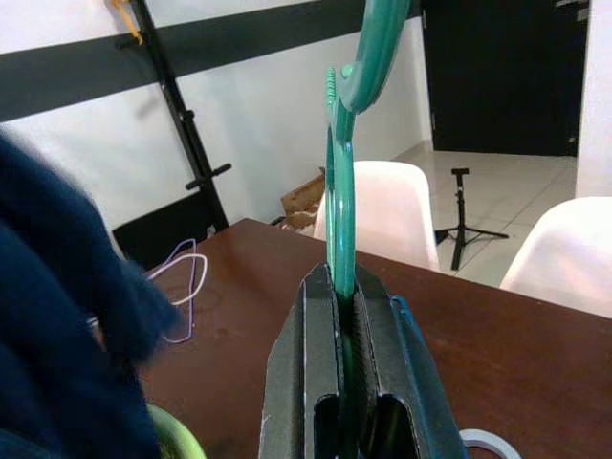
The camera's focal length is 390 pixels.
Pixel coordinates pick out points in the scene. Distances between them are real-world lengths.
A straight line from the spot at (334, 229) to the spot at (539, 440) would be 32.8 centimetres long.
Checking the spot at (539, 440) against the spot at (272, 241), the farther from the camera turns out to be the spot at (272, 241).
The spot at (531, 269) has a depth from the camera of 52.3 centimetres.
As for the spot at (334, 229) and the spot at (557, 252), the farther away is the spot at (557, 252).
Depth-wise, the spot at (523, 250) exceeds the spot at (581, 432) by 23.6 centimetres.
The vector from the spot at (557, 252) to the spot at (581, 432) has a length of 26.8 centimetres.
